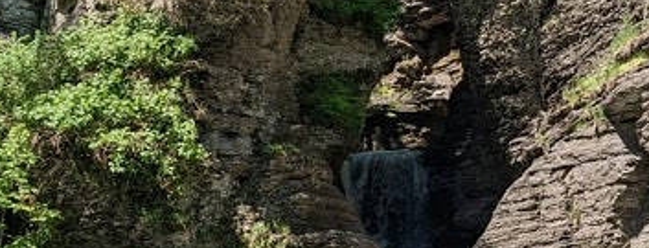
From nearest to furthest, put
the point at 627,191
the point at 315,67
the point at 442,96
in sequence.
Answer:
1. the point at 627,191
2. the point at 315,67
3. the point at 442,96

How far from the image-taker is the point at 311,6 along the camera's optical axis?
20489 millimetres

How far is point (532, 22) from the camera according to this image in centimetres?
2020

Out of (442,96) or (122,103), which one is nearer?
(122,103)

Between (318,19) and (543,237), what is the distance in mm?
6213

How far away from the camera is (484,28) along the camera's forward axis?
21.3 metres

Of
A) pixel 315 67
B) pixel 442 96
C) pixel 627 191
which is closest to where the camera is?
pixel 627 191

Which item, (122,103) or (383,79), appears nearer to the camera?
(122,103)

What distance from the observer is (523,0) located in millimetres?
20337

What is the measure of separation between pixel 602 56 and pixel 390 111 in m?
7.99

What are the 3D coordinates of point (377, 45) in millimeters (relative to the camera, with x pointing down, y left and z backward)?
(-1573, -1062, -21109)

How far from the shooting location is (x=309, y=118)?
19.2 meters

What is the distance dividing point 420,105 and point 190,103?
857 cm

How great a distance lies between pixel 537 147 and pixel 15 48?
9259mm

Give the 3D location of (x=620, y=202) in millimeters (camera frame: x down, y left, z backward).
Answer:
(1230, -4596, -16344)

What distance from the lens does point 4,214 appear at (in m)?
16.7

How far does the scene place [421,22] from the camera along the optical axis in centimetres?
2513

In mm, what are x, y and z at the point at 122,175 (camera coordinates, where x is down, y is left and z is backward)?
(813, 3201, -17124)

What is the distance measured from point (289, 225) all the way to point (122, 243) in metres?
2.66

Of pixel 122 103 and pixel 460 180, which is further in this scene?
pixel 460 180

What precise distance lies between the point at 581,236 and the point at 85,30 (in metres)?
8.95

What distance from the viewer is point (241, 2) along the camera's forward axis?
59.7 feet

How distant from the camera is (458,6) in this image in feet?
71.5
